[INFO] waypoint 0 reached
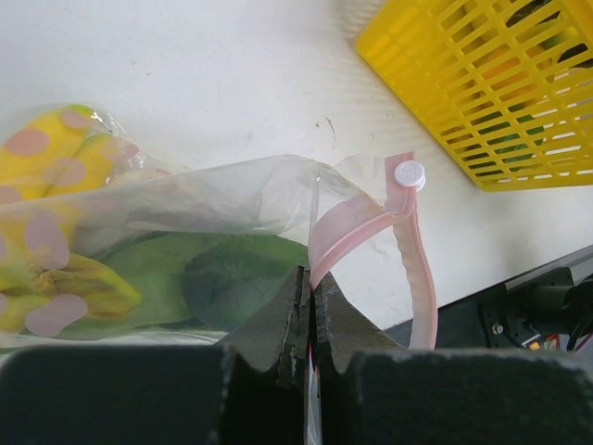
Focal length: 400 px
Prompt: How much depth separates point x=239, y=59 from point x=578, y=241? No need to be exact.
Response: Roughly 8 in

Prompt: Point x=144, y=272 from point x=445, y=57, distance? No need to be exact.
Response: Roughly 13 in

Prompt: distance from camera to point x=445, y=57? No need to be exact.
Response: Roughly 15 in

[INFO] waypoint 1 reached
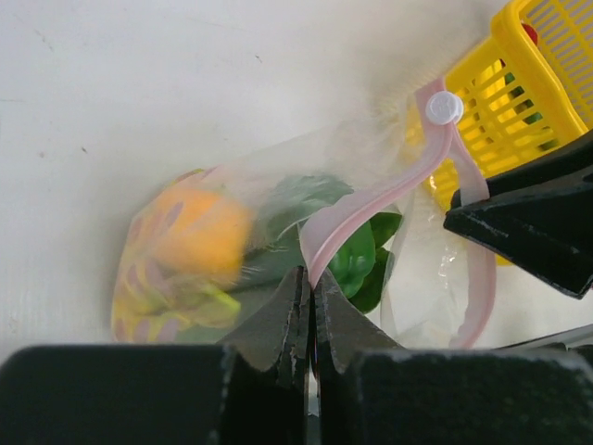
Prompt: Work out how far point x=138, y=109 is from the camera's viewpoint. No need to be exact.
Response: Roughly 17 in

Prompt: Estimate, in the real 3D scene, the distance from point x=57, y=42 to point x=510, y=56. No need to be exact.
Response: Roughly 18 in

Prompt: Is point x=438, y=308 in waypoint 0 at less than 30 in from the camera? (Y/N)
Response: Y

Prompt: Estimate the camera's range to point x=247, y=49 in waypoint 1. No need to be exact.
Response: Roughly 20 in

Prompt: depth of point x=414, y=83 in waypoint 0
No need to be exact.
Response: Roughly 17 in

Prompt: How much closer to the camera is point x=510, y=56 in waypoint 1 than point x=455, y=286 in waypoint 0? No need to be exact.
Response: 5 in

